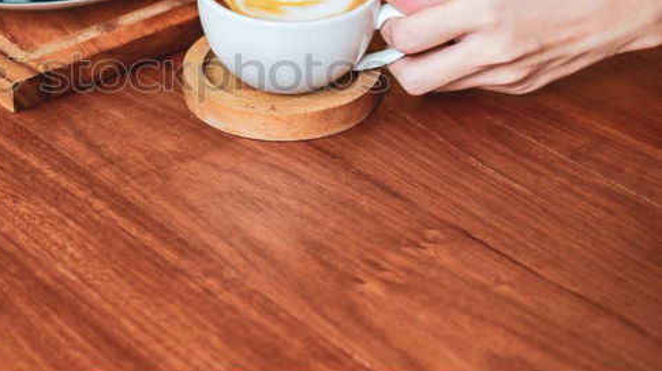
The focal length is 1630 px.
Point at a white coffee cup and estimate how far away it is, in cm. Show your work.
Pixel: (294, 38)
Endpoints: (204, 27), (403, 55)
Span in pixels = sqrt((403 - 204)^2 + (55 - 27)^2) = 201 px
Actual span: about 11.1 cm
Depth = focal length * actual span / span in pixels = 1630 * 11.1 / 201 = 90.0 cm
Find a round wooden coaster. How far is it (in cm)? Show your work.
Pixel: (269, 107)
Endpoints: (184, 90), (367, 113)
Span in pixels = sqrt((367 - 184)^2 + (113 - 90)^2) = 184 px
Actual span: about 10.4 cm
Depth = focal length * actual span / span in pixels = 1630 * 10.4 / 184 = 92.1 cm
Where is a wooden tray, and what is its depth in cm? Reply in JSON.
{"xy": [3, 33], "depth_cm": 97.4}
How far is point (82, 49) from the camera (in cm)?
96.1
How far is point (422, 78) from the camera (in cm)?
92.0
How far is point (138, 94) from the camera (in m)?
0.95
